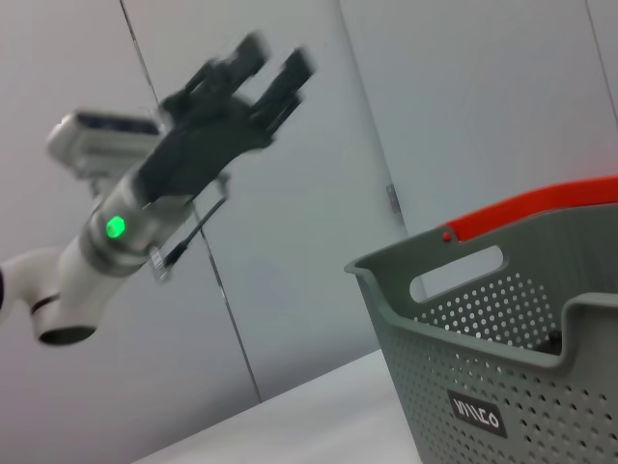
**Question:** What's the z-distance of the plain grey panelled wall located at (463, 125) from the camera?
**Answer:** about 29 inches

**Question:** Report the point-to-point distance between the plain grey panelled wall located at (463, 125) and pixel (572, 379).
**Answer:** about 19 inches

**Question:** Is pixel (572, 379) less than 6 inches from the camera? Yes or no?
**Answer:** no

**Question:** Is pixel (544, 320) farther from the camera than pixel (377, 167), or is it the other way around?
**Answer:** pixel (377, 167)

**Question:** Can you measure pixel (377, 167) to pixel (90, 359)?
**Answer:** about 20 inches

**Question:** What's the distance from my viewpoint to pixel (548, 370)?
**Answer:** about 12 inches

